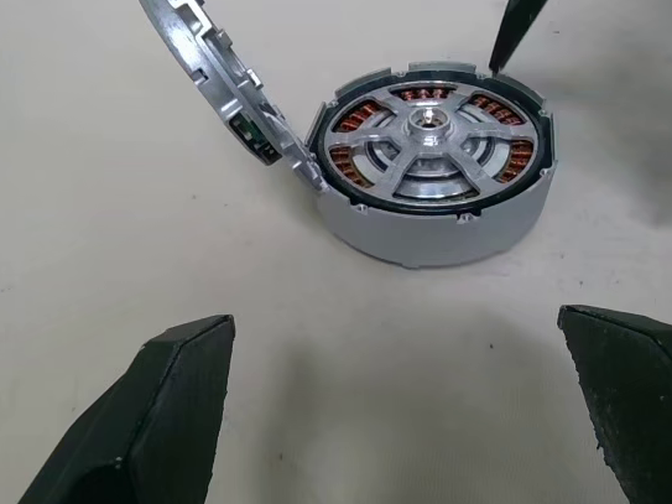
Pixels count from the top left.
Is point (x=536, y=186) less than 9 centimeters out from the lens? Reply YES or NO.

NO.

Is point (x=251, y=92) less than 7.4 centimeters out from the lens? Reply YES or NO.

NO.

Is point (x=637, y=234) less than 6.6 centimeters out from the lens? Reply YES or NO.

NO.

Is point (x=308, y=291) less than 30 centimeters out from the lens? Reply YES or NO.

YES.

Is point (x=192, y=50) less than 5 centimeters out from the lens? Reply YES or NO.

NO.

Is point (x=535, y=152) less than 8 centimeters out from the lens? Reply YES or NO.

NO.

